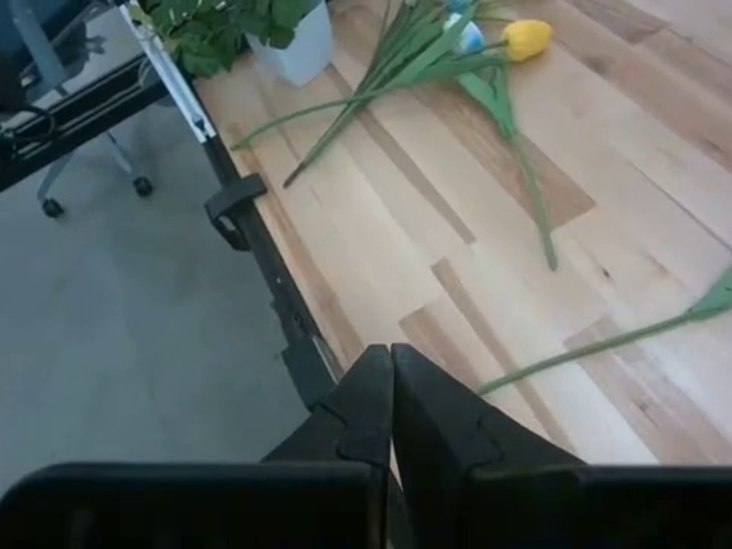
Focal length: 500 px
Please determine how far apart the spot at pixel (214, 450) and the spot at pixel (29, 60) are.
A) 120.8 centimetres
B) 630.4 centimetres
C) 363.4 centimetres
D) 209.5 centimetres
-> A
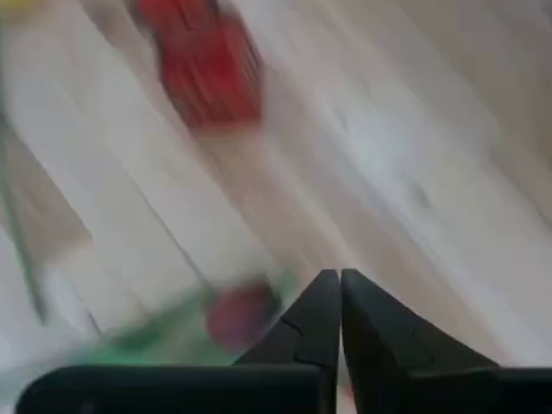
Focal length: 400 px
Please determine how far apart the spot at pixel (487, 57) and the spot at pixel (54, 254) are.
A) 16.6 centimetres
B) 32.3 centimetres
C) 8.6 centimetres
-> B
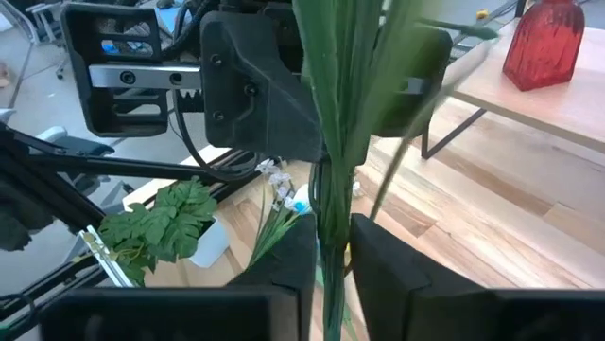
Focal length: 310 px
Please determine how far apart the spot at pixel (533, 40) and the spot at pixel (491, 152) are.
A) 18.9 centimetres
B) 86.4 centimetres
C) 40.4 centimetres
-> A
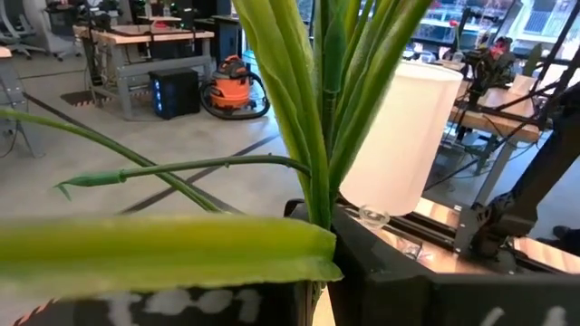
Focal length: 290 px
Please determine how far apart the spot at pixel (58, 66) and the spot at pixel (81, 147) are.
A) 719.3 centimetres
B) 448.8 centimetres
C) 280.1 centimetres
-> C
